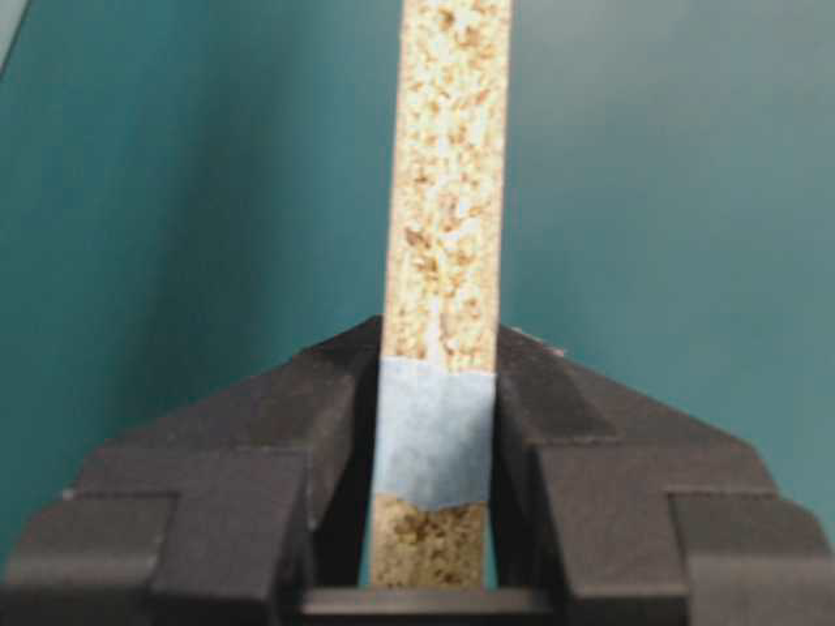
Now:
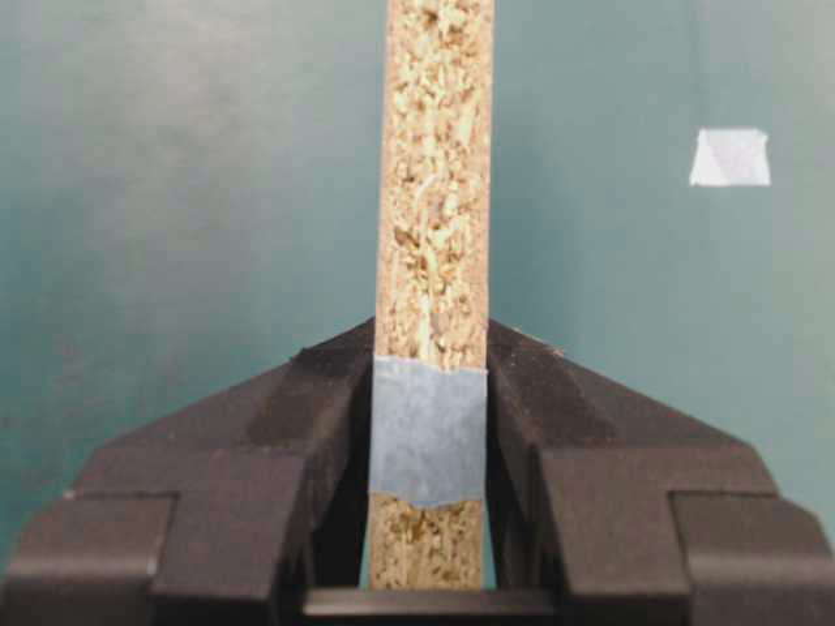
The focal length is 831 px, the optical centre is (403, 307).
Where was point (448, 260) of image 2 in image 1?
moved
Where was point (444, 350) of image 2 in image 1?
moved
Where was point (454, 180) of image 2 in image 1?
moved
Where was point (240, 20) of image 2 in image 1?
out of view
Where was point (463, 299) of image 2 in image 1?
moved
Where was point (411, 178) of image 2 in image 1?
moved
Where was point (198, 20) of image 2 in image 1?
out of view
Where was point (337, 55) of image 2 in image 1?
out of view
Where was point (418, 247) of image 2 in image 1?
moved
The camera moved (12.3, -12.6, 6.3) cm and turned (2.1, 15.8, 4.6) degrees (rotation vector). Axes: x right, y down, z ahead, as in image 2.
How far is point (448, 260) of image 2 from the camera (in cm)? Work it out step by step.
In image 1: it moved, so can't triangulate
Estimated depth ≈ 11.8 cm
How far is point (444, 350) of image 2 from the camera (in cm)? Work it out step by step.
In image 1: it moved, so can't triangulate
Estimated depth ≈ 11.6 cm
